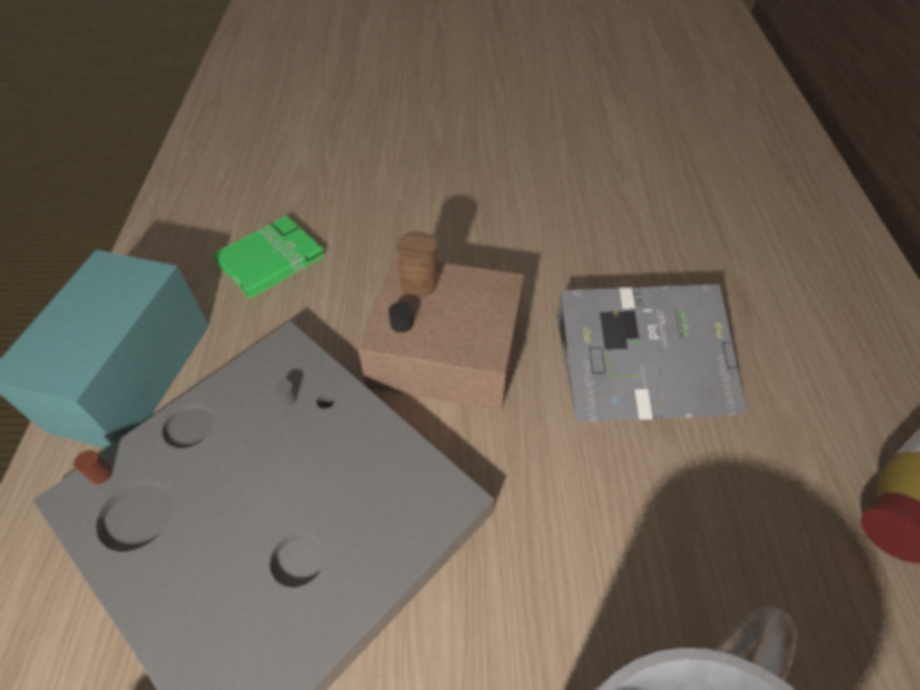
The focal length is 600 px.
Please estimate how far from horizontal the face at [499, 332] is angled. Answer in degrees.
0
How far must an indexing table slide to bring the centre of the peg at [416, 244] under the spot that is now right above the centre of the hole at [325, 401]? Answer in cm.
8.7
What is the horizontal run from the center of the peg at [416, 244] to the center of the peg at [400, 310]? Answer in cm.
3.2
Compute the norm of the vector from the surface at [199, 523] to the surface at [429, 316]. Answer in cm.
15.7
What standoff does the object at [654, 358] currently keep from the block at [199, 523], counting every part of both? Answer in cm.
7.3
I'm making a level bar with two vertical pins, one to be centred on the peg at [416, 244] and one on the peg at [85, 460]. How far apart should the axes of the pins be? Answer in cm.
19.3
